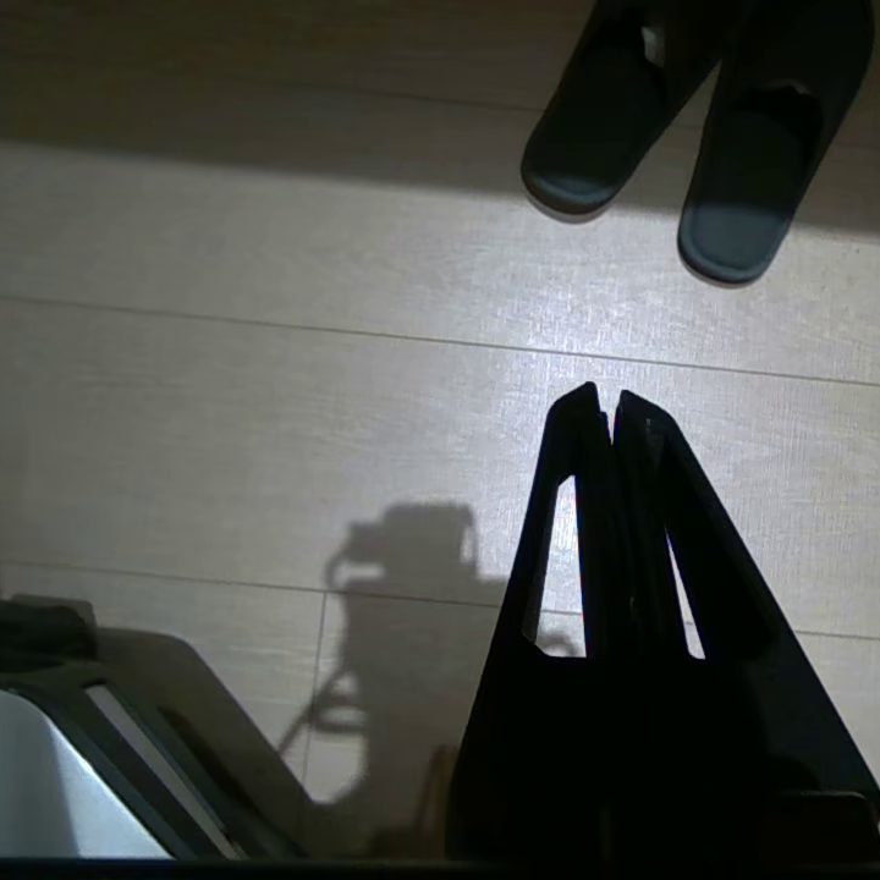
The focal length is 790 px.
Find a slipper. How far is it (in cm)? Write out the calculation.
Position in the image: (793, 69)
Endpoints: (713, 102), (823, 157)
Span in the image = √((823 - 713)² + (157 - 102)²) = 123 px
Physical span ≈ 9.6 cm
Depth = focal length · physical span / span in the image = 790 · 9.6 / 123 = 61.7 cm
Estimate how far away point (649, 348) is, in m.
0.612
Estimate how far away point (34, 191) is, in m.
0.600
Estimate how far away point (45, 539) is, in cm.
57.3
